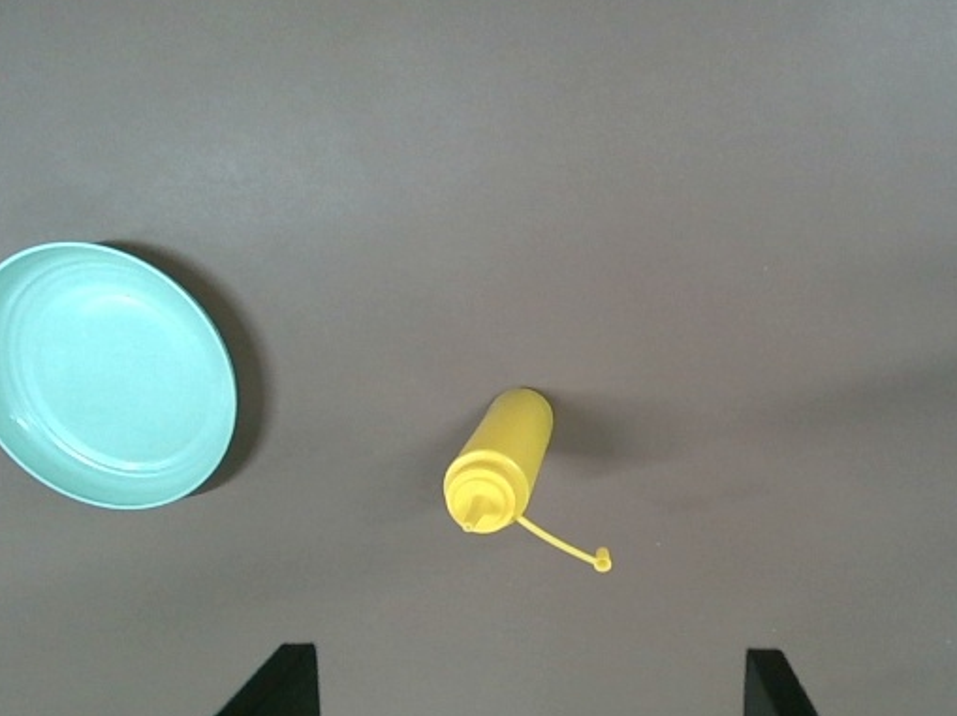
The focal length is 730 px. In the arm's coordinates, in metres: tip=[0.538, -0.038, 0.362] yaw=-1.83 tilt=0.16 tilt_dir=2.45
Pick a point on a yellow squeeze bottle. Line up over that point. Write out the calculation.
Yellow squeeze bottle: at (491, 476)
Where the gripper would land: (599, 348)
Gap right in the picture ≈ -0.055 m
Gap up in the picture ≈ -0.043 m
Picture right, in the arm's axes = (cos(yaw), sin(yaw)) = (cos(-1.83), sin(-1.83)) = (-0.256, -0.967)
Picture up, in the arm's axes = (-sin(yaw), cos(yaw)) = (0.967, -0.256)
Move = gap right × picture right + gap up × picture up = -0.055 × (-0.256, -0.967) + (-0.043) × (0.967, -0.256) = (-0.028, 0.064) m
Goal = tip + move = (0.538, -0.038) + (-0.028, 0.064) = (0.510, 0.026) m
Distance to move = √((-0.028)² + 0.064²) = 0.070 m
Lined up before the move (within 0.02 m)? 0.070 ≥ 0.02, so no
